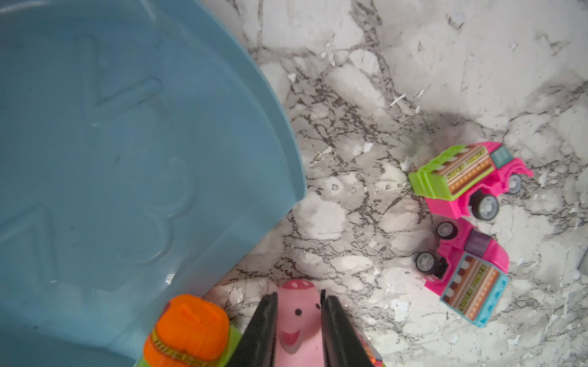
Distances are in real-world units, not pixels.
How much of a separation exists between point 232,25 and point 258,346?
0.117 meters

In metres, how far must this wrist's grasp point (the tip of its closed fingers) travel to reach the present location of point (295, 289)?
0.006

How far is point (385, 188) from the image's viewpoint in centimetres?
12.0

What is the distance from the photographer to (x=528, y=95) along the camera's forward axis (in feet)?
0.451

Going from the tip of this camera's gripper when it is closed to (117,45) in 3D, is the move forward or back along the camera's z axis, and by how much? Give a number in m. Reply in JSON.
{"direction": "back", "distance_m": 0.018}

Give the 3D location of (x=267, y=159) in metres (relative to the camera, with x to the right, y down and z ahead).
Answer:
(-0.014, -0.013, 0.099)

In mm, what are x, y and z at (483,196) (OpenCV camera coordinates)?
(93, 4, 103)

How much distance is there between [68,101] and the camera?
0.251ft

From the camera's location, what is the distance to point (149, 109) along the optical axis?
3.28 inches

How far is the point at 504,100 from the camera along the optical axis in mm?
133

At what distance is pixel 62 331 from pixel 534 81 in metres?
0.290

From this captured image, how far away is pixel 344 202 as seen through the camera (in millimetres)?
115

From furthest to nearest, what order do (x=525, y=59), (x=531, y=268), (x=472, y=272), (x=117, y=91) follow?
(x=531, y=268) > (x=525, y=59) > (x=472, y=272) > (x=117, y=91)

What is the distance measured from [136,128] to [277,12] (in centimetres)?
7.8

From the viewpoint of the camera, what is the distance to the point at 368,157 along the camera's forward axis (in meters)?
0.114

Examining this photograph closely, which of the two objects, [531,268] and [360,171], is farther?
[531,268]

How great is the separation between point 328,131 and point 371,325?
116 mm

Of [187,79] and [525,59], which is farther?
[525,59]

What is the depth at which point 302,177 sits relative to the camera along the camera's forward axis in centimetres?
9.8

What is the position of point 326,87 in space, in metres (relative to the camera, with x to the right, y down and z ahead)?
(0.015, -0.047, 0.104)

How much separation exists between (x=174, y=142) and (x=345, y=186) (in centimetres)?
8.5

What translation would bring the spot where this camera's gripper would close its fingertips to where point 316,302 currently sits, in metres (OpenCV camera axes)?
(0.009, 0.001, 0.002)

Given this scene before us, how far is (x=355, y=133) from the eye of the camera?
0.364ft

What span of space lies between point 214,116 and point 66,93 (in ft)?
0.168

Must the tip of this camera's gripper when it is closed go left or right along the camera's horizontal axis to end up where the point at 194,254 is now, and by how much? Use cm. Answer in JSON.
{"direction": "left", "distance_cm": 4.8}

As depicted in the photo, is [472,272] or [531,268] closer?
[472,272]

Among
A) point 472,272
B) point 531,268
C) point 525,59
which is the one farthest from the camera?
point 531,268
